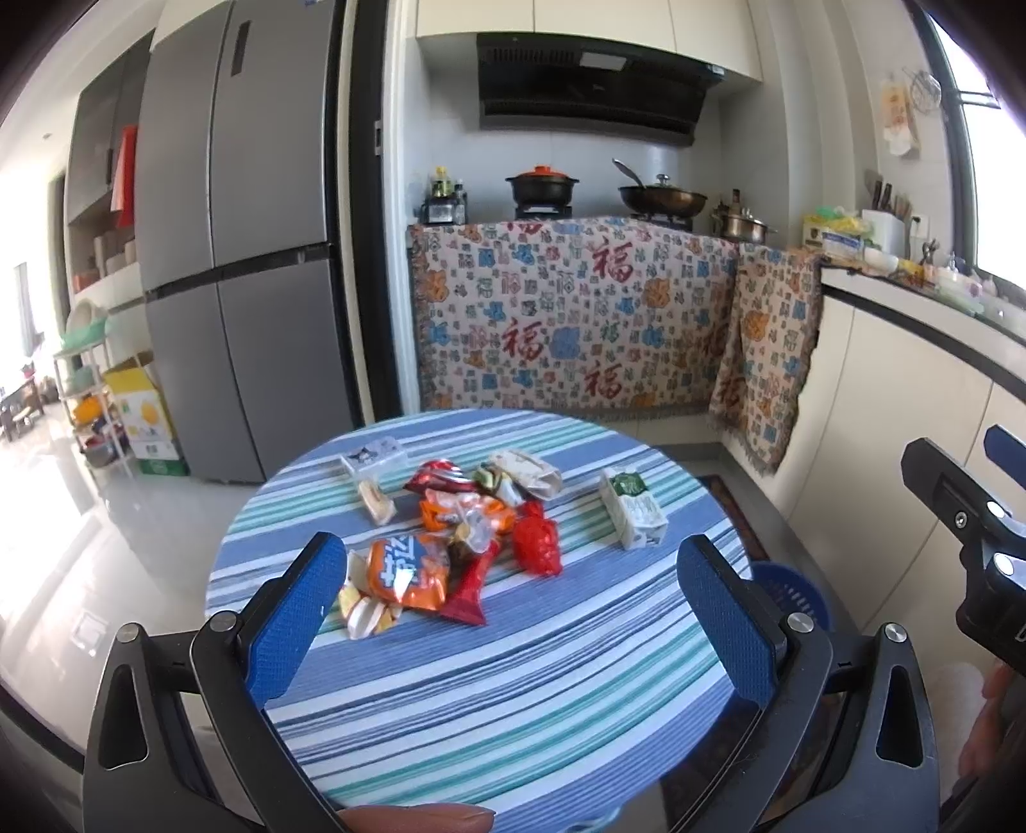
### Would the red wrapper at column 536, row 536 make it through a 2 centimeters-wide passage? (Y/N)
N

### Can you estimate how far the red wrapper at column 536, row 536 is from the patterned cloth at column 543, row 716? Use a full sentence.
Going straight from the patterned cloth at column 543, row 716 to the red wrapper at column 536, row 536 covers 17.5 centimeters.

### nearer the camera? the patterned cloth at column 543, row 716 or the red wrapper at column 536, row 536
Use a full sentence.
From the camera's viewpoint, the closer of the patterned cloth at column 543, row 716 and the red wrapper at column 536, row 536 is the patterned cloth.

